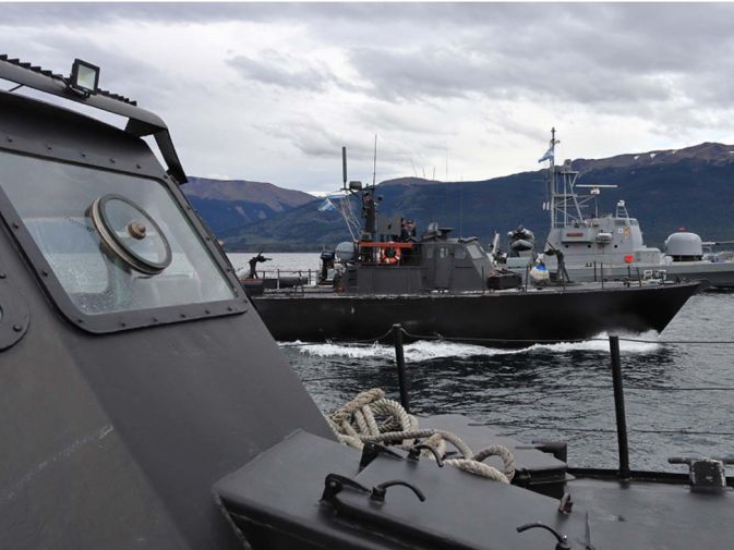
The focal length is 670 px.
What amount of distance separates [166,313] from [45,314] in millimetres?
425

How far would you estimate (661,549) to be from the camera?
240 centimetres

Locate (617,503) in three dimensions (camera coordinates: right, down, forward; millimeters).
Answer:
(1192, 1089, 3118)

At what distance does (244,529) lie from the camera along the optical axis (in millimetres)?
1762

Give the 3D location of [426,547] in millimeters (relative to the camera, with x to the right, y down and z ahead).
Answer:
(148, 670, 1644)

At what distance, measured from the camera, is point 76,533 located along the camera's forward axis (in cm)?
149

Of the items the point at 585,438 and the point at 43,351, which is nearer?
the point at 43,351

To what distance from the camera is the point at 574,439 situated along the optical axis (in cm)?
1129

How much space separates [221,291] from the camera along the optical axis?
251 cm

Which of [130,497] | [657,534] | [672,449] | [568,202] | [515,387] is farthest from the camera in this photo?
[568,202]

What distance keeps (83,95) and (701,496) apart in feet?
10.5

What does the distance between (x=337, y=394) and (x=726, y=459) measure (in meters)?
13.4

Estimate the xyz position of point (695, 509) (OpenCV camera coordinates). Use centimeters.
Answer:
(149, 106, 295)

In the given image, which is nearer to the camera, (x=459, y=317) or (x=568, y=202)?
(x=459, y=317)

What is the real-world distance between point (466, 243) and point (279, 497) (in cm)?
2252

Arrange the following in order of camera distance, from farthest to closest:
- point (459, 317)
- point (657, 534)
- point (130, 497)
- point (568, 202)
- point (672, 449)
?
point (568, 202) > point (459, 317) > point (672, 449) > point (657, 534) > point (130, 497)

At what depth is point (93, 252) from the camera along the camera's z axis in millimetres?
2074

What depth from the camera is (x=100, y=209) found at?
2185mm

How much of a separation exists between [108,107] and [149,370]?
3.57 feet

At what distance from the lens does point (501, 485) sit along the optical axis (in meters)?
2.11

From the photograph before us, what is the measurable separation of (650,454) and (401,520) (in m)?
9.83

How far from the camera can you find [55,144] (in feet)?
7.29

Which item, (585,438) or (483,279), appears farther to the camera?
(483,279)
